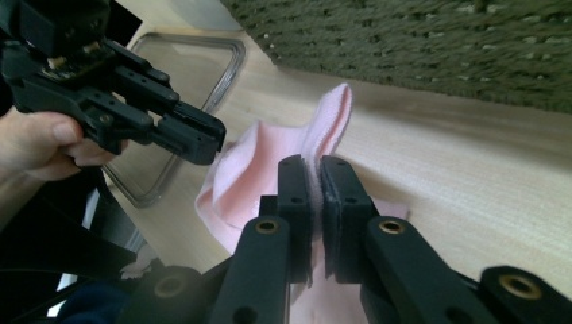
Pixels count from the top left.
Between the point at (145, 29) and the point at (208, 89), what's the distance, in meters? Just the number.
0.289
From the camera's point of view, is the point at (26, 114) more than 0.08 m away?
yes
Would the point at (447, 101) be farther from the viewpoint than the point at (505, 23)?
yes
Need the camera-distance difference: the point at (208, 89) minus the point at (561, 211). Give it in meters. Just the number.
0.191
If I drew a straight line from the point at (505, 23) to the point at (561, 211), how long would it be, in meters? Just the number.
0.081
